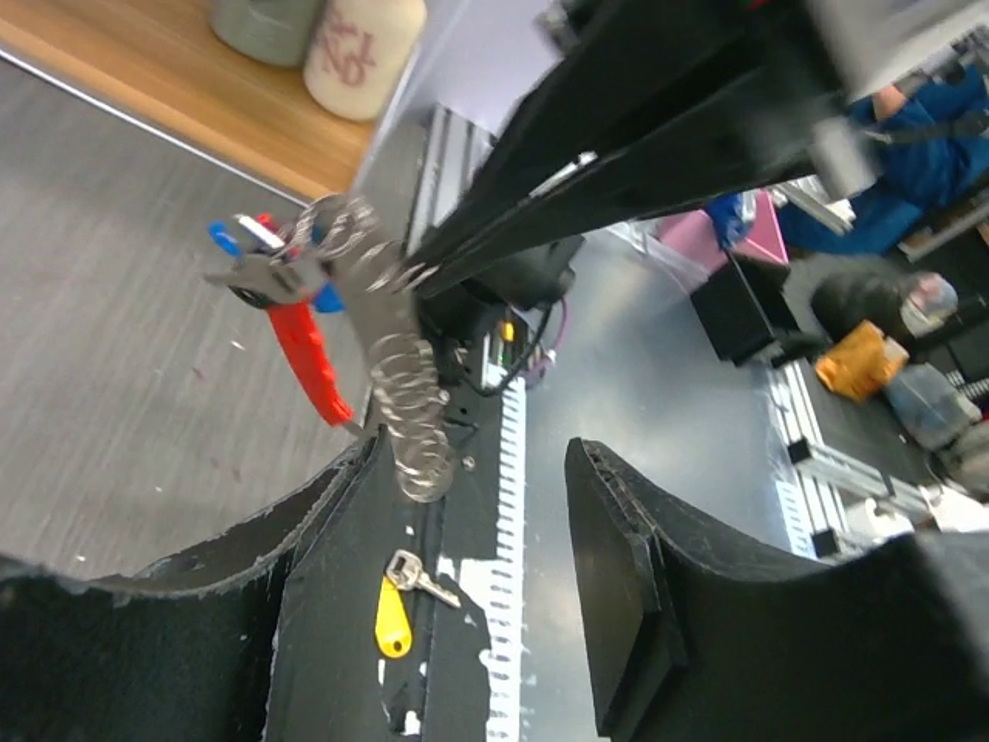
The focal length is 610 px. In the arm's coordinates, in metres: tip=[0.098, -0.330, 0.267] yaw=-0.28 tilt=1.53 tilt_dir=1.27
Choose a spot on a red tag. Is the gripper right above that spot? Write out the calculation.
Red tag: pixel (306, 353)
Going straight down, the gripper lands at: (252, 654)
Error right in the picture ~ -0.029 m (measured in the arm's xy plane; from this camera angle, the point appears right of the landing spot)
Error up in the picture ~ 0.091 m
Picture right, in the arm's axes = (cos(yaw), sin(yaw)) = (cos(-0.28), sin(-0.28)) = (0.961, -0.276)
Picture up, in the arm's axes = (-sin(yaw), cos(yaw)) = (0.276, 0.961)
Move = error right * picture right + error up * picture up = -0.029 * (0.961, -0.276) + 0.091 * (0.276, 0.961) = (-0.003, 0.095) m
New position = tip + move = (0.098, -0.330) + (-0.003, 0.095) = (0.095, -0.235) m
Distance to move = sqrt((-0.003)**2 + 0.095**2) = 0.095 m
Lined up (within 0.02 m)? 0.095 >= 0.02, so no
